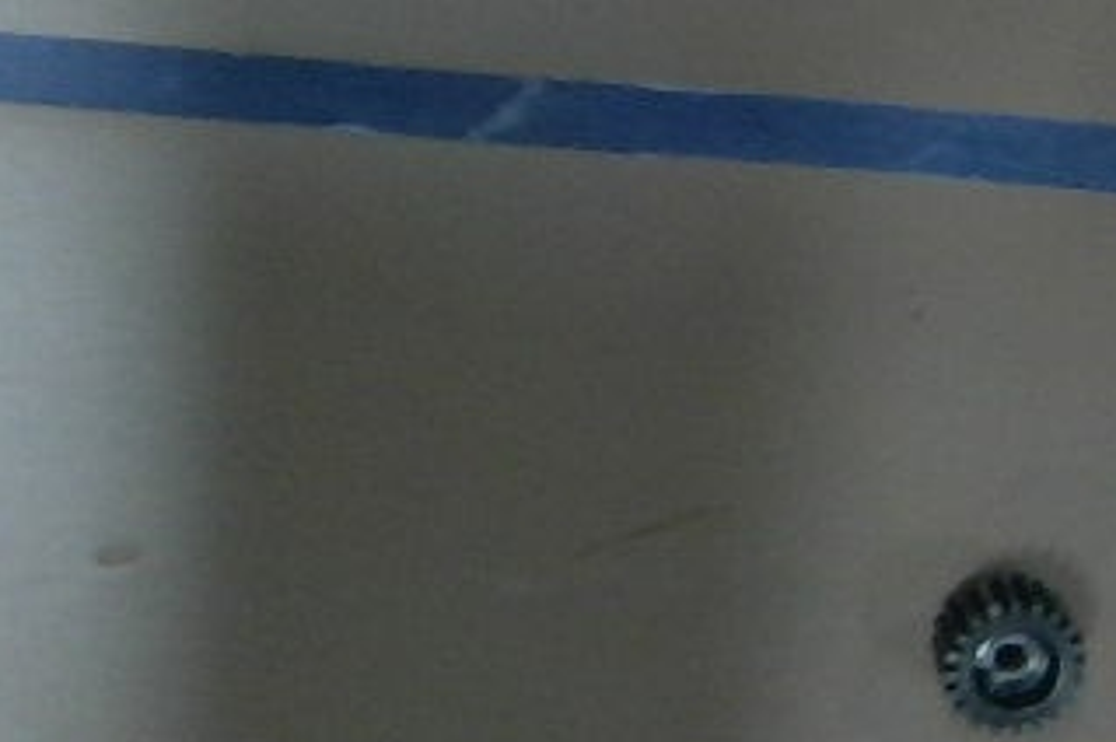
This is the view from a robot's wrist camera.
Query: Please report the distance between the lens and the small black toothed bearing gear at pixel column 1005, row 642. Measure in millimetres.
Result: Roughly 247 mm from the viewpoint.
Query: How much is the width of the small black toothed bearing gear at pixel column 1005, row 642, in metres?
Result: Approximately 0.022 m.
